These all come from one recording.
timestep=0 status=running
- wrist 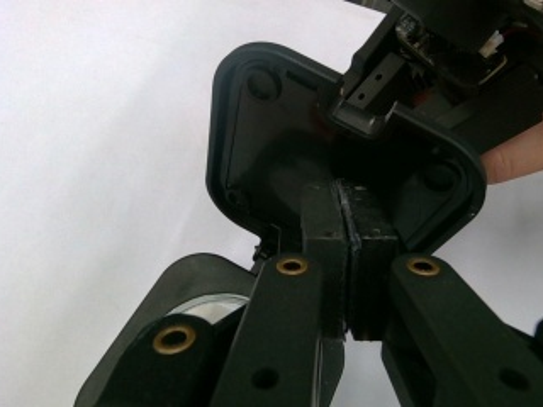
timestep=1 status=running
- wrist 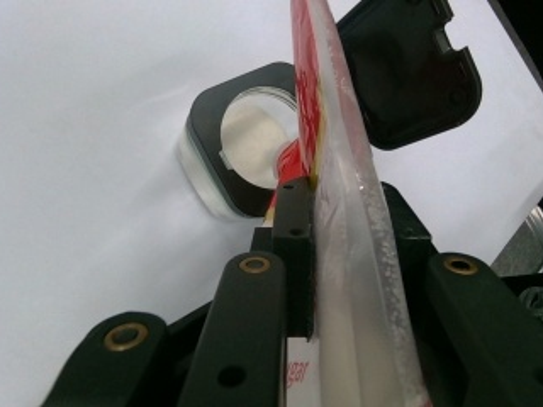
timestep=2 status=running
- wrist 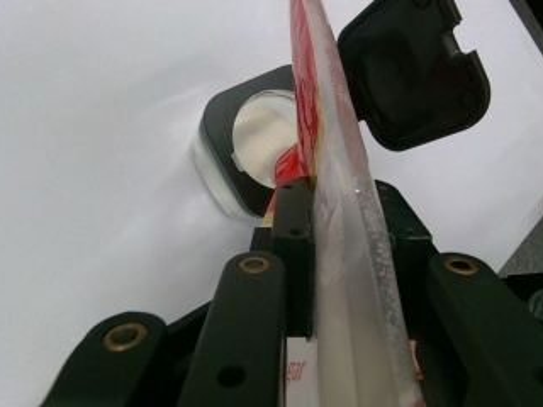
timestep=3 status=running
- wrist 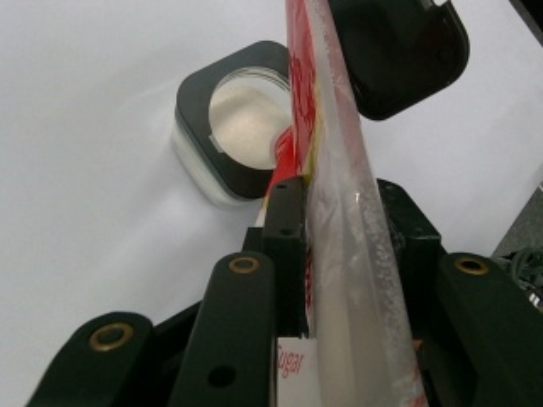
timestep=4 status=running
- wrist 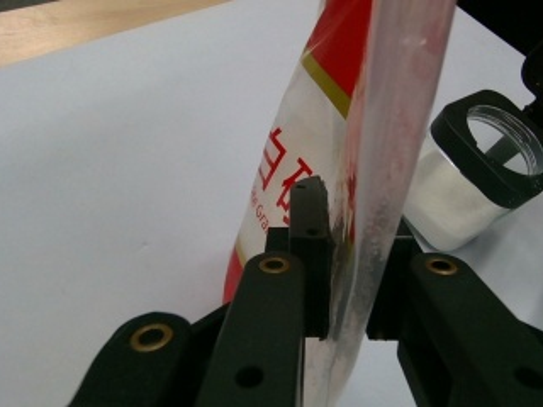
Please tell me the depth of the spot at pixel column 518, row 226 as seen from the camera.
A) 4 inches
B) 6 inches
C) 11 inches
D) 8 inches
C) 11 inches
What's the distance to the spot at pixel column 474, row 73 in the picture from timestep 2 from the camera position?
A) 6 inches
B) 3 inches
A) 6 inches
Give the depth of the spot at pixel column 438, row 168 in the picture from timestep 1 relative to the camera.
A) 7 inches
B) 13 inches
B) 13 inches
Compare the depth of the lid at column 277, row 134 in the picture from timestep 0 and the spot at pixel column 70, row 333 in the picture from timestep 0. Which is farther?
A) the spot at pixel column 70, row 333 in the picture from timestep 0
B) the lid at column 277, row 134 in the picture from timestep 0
A) the spot at pixel column 70, row 333 in the picture from timestep 0
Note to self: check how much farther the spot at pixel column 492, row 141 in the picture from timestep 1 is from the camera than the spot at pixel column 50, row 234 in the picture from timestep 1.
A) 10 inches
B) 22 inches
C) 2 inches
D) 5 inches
D) 5 inches
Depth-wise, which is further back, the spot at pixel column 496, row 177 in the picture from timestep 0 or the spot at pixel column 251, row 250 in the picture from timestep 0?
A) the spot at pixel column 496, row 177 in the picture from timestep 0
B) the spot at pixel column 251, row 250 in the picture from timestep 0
B) the spot at pixel column 251, row 250 in the picture from timestep 0
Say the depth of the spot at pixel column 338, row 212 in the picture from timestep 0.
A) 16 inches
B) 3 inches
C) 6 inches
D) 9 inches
B) 3 inches
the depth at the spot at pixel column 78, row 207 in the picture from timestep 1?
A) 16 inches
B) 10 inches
B) 10 inches
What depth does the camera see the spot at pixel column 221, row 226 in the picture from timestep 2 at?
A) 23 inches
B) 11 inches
B) 11 inches
